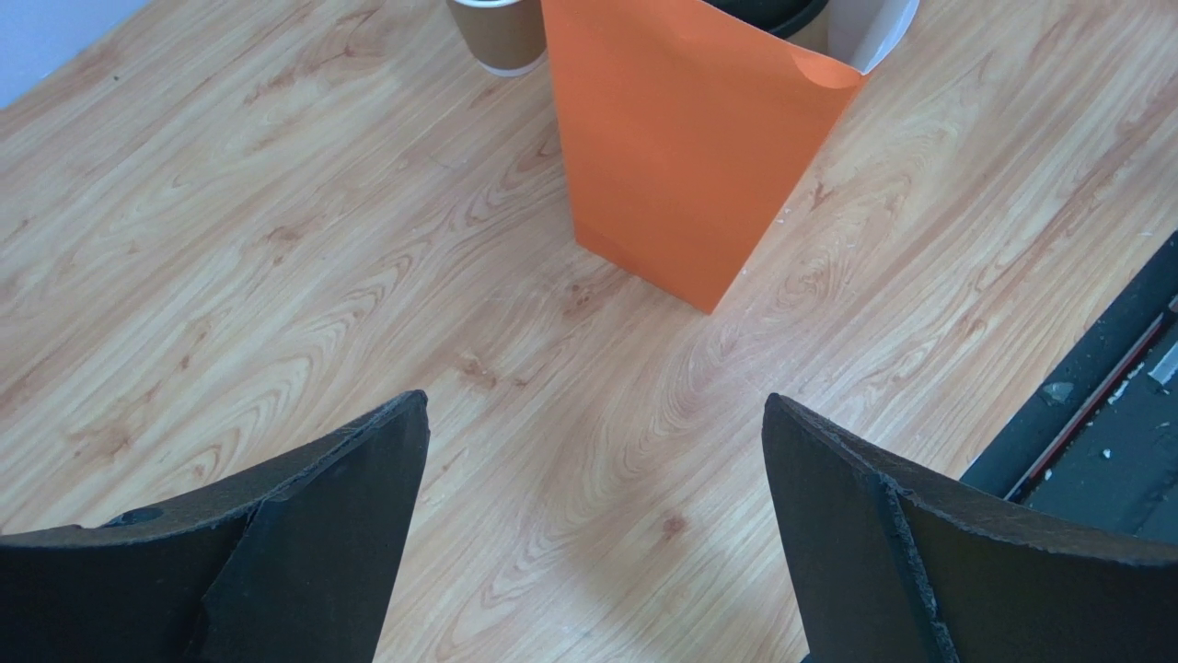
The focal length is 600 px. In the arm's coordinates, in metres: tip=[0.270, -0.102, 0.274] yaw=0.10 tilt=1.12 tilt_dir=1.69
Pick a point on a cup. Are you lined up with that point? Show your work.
Cup: pixel (492, 44)
Spot straight below the gripper: (610, 461)
Gap right in the image ~ -0.085 m
Gap up in the image ~ 0.290 m
Image right, in the arm's axes = (cos(yaw), sin(yaw)) = (cos(0.10), sin(0.10)) = (0.995, 0.100)
Image up, in the arm's axes = (-sin(yaw), cos(yaw)) = (-0.100, 0.995)
Move = gap right * image right + gap up * image up = -0.085 * (0.995, 0.100) + 0.290 * (-0.100, 0.995) = (-0.114, 0.280) m
New position = tip + move = (0.270, -0.102) + (-0.114, 0.280) = (0.156, 0.178) m
Length of the move = sqrt((-0.114)**2 + 0.280**2) = 0.302 m
Lined up (within 0.02 m)? 0.302 >= 0.02, so no
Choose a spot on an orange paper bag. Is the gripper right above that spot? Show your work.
Orange paper bag: pixel (701, 104)
Spot straight below the gripper: (610, 461)
Gap right in the image ~ 0.036 m
Gap up in the image ~ 0.115 m
Image right, in the arm's axes = (cos(yaw), sin(yaw)) = (cos(0.10), sin(0.10)) = (0.995, 0.100)
Image up, in the arm's axes = (-sin(yaw), cos(yaw)) = (-0.100, 0.995)
Move = gap right * image right + gap up * image up = 0.036 * (0.995, 0.100) + 0.115 * (-0.100, 0.995) = (0.024, 0.118) m
New position = tip + move = (0.270, -0.102) + (0.024, 0.118) = (0.294, 0.016) m
Length of the move = sqrt(0.024**2 + 0.118**2) = 0.120 m
Lined up (within 0.02 m)? 0.120 >= 0.02, so no
